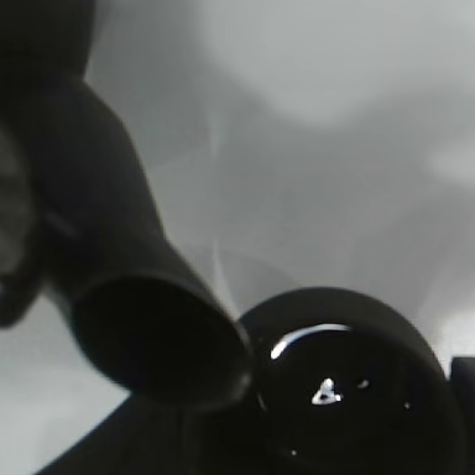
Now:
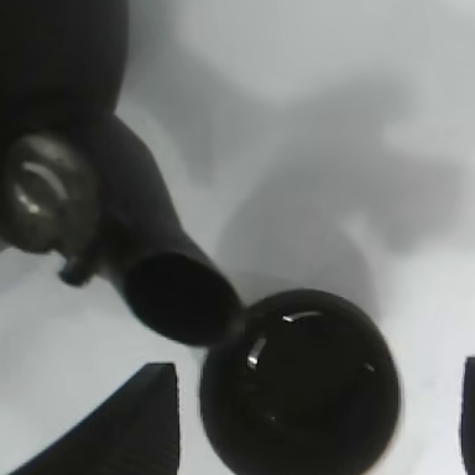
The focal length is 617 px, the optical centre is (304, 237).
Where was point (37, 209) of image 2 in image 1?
out of view
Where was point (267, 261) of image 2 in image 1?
[282, 255]
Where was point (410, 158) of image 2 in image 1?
[454, 131]
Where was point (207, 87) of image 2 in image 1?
[207, 46]
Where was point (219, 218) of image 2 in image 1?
[225, 204]
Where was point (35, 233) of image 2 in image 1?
out of view
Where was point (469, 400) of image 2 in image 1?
on the gripper
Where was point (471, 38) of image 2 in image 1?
out of view
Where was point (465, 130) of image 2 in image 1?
out of view
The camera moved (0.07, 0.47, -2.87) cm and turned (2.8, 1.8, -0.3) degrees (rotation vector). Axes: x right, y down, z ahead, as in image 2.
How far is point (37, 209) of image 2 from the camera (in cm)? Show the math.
In image 1: out of view, so can't triangulate
Depth ≈ 9.4 cm
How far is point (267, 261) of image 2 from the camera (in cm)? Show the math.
In image 1: (282, 255)
Lens distortion: small
With the camera's turn undone = (282, 255) rotated by (-2.8, -1.8, 0.3) degrees = (262, 285)
Shift in y = 285 - 261 = 24 px
Pixels from centre = 285 - 237 = 48 px
Depth = (focal length · move down - pixels from centre · move ahead) / shift = (617 · 0.47 - 48 · (-2.87)) / 24 = (289.99 - (-137.76)) / 24 = 427.75 / 24 = 17.8 cm
